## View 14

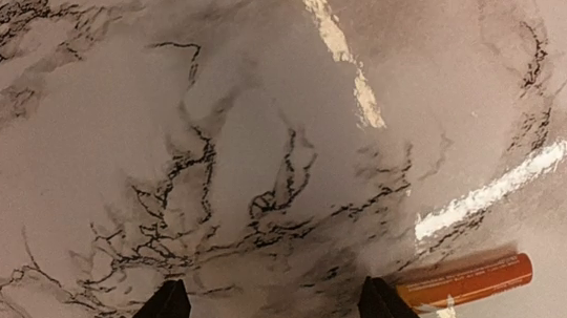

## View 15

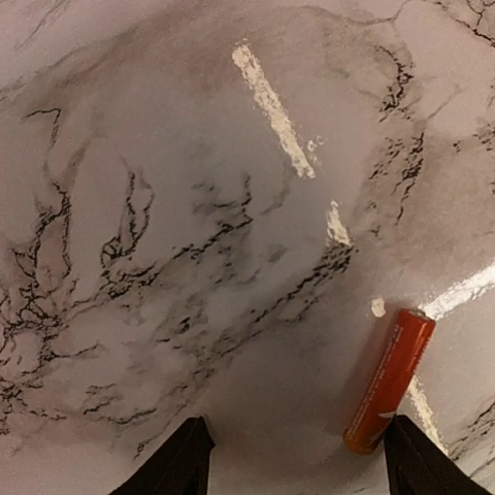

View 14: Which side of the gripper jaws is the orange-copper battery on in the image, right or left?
Right
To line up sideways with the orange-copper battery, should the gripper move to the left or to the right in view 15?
Right
